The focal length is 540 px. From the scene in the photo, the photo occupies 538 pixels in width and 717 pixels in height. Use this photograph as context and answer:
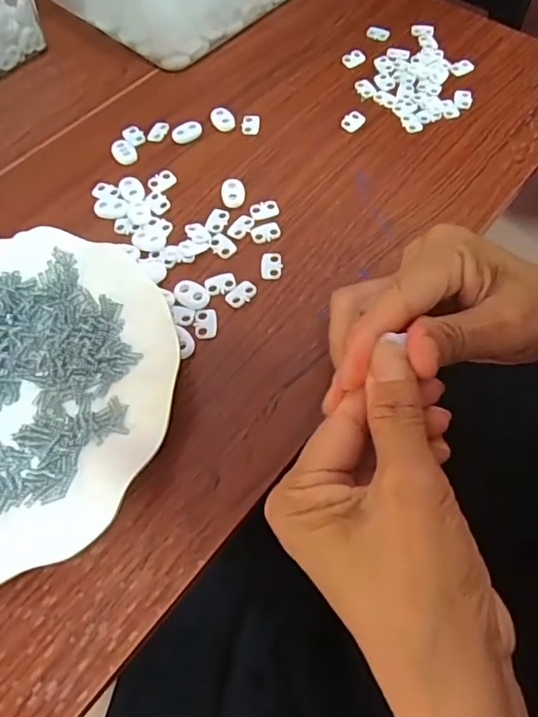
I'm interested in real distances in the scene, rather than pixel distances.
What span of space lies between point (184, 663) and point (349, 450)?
22.0cm

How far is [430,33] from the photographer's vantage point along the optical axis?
0.413 meters

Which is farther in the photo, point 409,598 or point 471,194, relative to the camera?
point 471,194

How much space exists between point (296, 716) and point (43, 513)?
198 mm

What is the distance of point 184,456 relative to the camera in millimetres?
289

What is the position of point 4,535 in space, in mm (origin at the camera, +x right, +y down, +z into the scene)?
(-119, 77, 265)

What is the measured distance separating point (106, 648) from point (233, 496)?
0.263ft

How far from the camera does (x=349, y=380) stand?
221mm

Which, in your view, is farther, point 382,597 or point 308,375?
point 308,375

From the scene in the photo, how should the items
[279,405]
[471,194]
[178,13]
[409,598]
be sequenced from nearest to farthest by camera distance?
[409,598] < [279,405] < [471,194] < [178,13]

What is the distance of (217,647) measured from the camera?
1.223ft

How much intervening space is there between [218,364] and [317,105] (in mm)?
224

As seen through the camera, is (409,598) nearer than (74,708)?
Yes

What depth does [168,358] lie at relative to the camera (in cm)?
29.1

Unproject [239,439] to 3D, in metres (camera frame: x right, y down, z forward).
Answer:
(-0.015, 0.040, 0.291)

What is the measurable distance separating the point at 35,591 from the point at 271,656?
0.568ft

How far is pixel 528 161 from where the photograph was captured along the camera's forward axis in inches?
14.13

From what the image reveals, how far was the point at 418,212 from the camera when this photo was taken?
34.1 cm

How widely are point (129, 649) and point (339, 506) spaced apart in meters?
0.124

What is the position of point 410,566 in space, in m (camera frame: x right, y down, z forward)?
(0.043, 0.061, 0.172)

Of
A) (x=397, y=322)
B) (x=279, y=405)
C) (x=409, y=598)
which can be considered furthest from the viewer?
(x=279, y=405)

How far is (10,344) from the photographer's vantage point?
1.018 feet

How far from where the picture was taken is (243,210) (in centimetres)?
35.1
